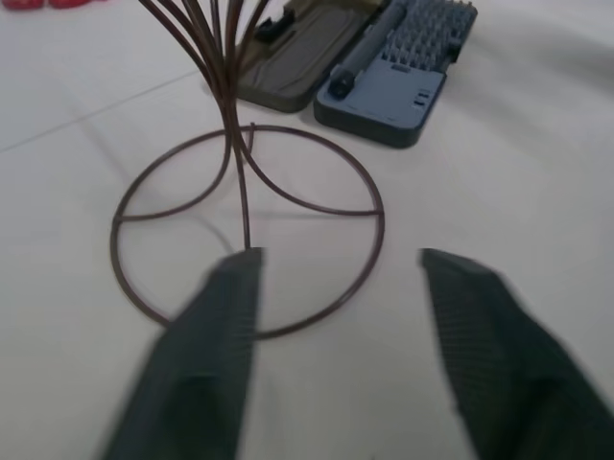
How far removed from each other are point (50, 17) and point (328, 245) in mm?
403

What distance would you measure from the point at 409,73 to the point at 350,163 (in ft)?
0.313

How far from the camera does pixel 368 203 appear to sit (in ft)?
0.732

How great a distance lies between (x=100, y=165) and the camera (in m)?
0.248

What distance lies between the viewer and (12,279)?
0.641 feet

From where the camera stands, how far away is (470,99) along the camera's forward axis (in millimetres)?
282

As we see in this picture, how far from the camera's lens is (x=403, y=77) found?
0.904 feet

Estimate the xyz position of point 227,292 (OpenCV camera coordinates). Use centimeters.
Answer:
(-1.6, 1.2, 7.5)

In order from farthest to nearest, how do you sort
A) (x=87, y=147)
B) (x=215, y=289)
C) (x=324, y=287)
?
(x=87, y=147), (x=324, y=287), (x=215, y=289)

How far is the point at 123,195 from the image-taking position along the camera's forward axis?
0.230m

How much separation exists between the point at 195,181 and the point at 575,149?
249 millimetres

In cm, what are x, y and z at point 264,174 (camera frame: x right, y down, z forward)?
(-2.7, -3.6, 23.8)

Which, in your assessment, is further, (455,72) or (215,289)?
(455,72)

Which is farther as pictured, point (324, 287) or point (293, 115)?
point (293, 115)

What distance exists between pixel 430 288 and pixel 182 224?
0.513 ft

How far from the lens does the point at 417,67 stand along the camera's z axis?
0.284 metres

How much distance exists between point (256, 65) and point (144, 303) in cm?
21.2

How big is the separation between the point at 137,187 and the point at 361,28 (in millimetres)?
240

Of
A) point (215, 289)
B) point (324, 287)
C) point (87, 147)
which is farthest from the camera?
point (87, 147)

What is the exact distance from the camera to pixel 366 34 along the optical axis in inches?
12.02

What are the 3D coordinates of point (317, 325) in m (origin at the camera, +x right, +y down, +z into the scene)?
(0.005, 0.044, 0.177)

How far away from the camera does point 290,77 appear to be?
29.3 centimetres

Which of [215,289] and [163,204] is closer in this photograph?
[215,289]
